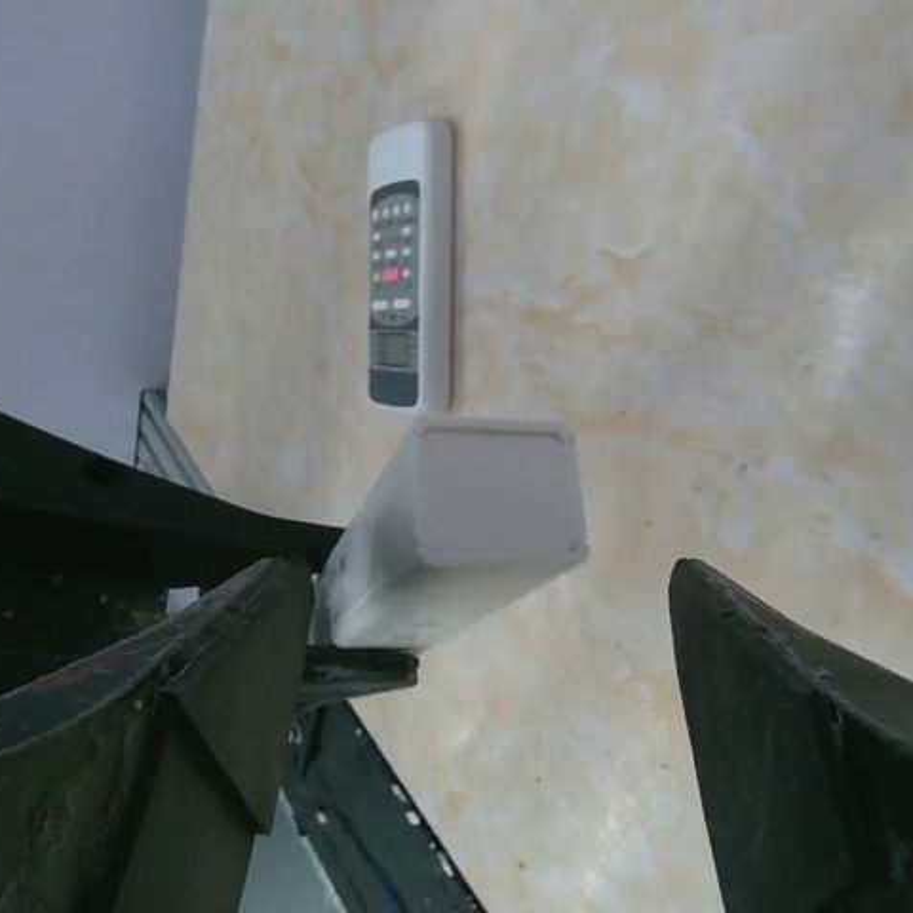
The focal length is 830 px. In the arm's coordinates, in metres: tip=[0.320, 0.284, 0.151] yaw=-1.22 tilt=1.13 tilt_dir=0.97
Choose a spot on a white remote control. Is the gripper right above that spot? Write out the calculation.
White remote control: at (411, 151)
Going straight down, the gripper lands at: (492, 574)
Offset right in the picture ≈ -0.196 m
Offset up in the picture ≈ 0.151 m
Picture right, in the arm's axes = (cos(yaw), sin(yaw)) = (cos(-1.22), sin(-1.22)) = (0.344, -0.939)
Picture up, in the arm's axes = (-sin(yaw), cos(yaw)) = (0.939, 0.344)
Move = offset right × picture right + offset up × picture up = -0.196 × (0.344, -0.939) + 0.151 × (0.939, 0.344) = (0.074, 0.236) m
Target = tip + move = (0.320, 0.284) + (0.074, 0.236) = (0.394, 0.520) m
Length of the move = √(0.074² + 0.236²) = 0.247 m
Lined up (within 0.02 m)? 0.247 ≥ 0.02, so no
